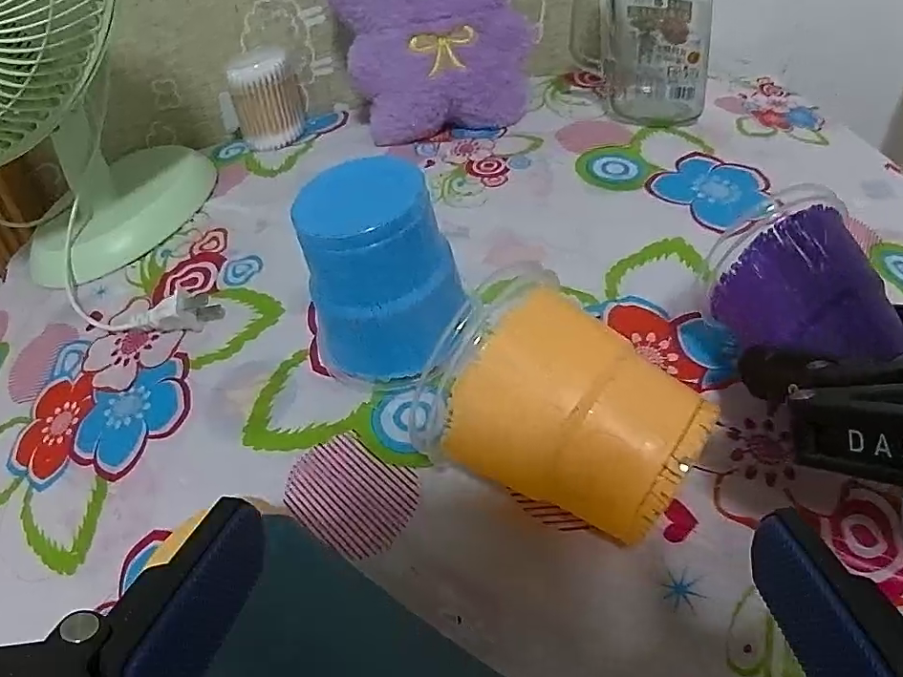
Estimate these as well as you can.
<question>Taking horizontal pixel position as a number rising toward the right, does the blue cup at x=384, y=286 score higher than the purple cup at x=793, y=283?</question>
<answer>no</answer>
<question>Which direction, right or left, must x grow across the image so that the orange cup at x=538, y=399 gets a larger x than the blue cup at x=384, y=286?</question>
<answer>right</answer>
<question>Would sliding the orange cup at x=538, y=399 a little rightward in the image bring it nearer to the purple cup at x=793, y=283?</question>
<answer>yes</answer>
